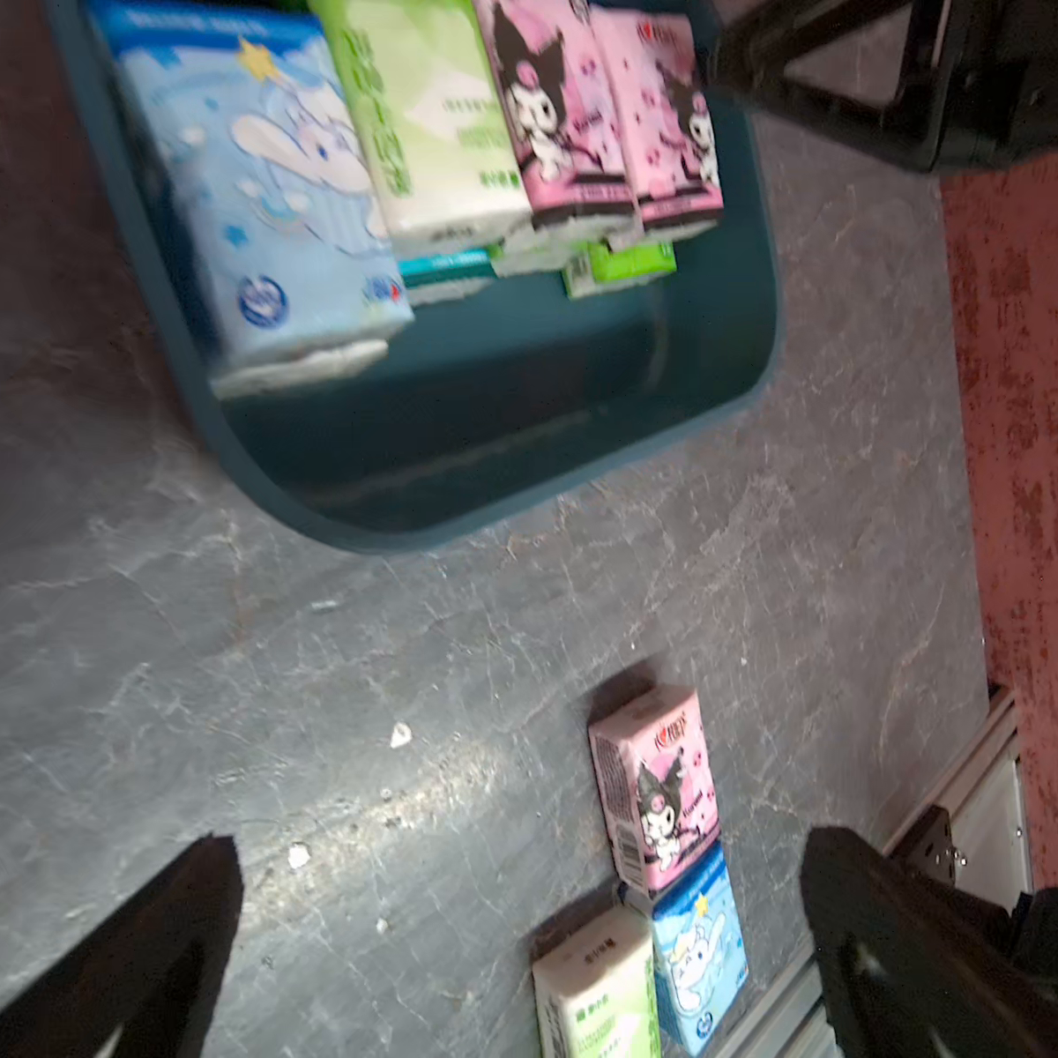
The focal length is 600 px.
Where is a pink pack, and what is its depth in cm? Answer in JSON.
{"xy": [650, 740], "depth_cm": 26.5}
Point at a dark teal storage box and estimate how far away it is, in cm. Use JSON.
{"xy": [526, 387], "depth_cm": 25.6}
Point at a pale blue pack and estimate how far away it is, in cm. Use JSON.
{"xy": [268, 214], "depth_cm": 13.8}
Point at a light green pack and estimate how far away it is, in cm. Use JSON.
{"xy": [409, 53], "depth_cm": 16.5}
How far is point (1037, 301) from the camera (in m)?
0.554
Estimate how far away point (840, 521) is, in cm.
42.5
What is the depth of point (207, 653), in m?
0.186
